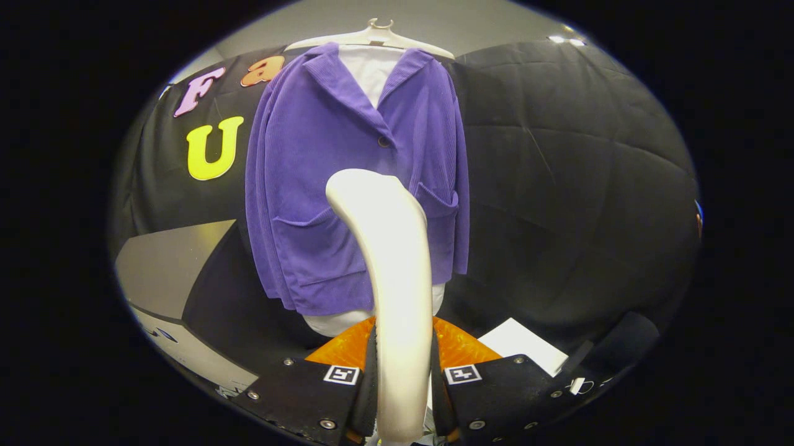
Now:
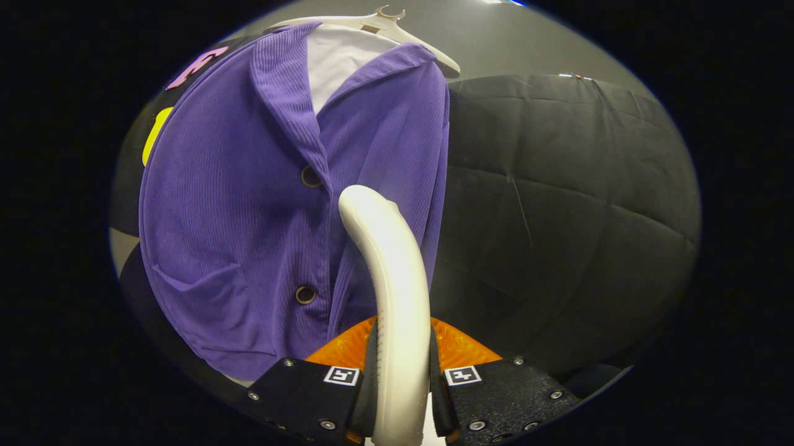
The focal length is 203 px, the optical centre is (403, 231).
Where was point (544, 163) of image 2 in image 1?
[548, 113]
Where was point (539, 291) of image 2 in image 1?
[567, 221]
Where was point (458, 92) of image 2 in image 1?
[464, 65]
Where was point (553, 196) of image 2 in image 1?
[560, 139]
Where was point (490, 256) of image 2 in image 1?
[522, 195]
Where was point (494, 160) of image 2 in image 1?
[509, 116]
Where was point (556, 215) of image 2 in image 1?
[566, 154]
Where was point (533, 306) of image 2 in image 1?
[565, 236]
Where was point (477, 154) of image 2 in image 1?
[495, 113]
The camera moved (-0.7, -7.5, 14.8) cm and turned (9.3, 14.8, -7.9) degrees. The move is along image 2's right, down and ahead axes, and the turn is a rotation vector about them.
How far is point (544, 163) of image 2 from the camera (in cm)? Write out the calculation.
In image 1: (548, 113)
Lens distortion: too large to triangulate
Depth ≈ 43.4 cm
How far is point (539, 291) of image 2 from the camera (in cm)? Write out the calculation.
In image 1: (567, 221)
Lens distortion: too large to triangulate
Depth ≈ 44.2 cm
